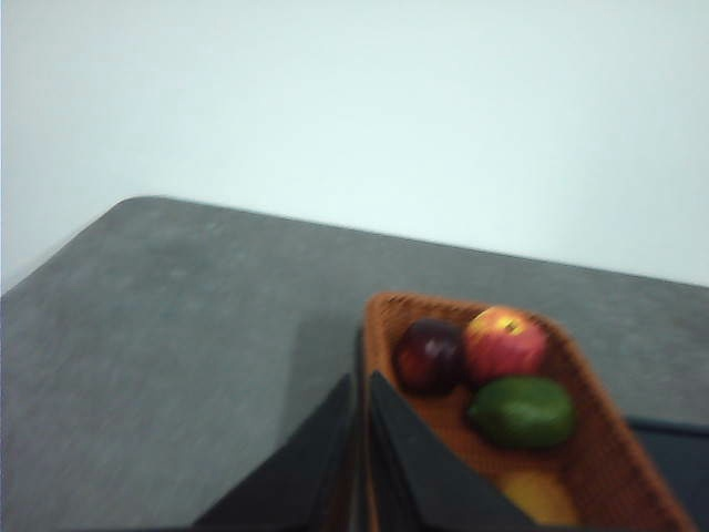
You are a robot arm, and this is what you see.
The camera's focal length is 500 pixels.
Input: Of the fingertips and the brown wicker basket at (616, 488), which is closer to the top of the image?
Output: The fingertips.
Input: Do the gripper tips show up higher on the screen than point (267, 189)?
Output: No.
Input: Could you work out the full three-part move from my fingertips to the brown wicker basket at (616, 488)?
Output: Right by 17.4 centimetres; down by 19.4 centimetres; forward by 16.9 centimetres.
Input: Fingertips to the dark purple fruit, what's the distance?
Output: 30.3 centimetres.
